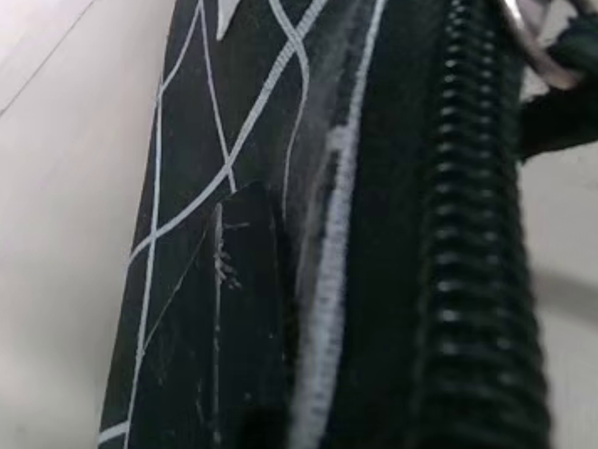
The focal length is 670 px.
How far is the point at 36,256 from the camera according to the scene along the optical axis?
6.68 inches

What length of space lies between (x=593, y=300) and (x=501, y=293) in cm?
7.1

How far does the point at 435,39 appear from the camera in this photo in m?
0.065

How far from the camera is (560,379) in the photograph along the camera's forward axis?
0.387 feet

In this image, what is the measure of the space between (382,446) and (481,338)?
0.013 metres

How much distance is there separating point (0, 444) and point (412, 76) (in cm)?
12.7

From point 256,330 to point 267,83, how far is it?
0.180ft

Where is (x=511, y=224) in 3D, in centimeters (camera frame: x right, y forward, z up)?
(2.0, 6.4, 0.0)

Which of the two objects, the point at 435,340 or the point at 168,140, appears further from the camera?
the point at 168,140

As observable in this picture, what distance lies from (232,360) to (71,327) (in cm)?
9.8

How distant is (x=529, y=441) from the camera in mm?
56

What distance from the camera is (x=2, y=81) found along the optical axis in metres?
0.214

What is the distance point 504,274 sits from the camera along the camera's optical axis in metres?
0.062

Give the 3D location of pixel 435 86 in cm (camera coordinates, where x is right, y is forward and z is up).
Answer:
(1.3, 6.4, 1.3)

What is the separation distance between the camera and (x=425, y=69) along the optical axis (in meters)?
0.065

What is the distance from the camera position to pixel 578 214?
132mm

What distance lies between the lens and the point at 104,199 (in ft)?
0.564

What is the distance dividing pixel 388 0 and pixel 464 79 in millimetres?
13

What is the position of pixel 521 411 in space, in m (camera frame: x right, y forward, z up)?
(0.018, 0.057, -0.015)
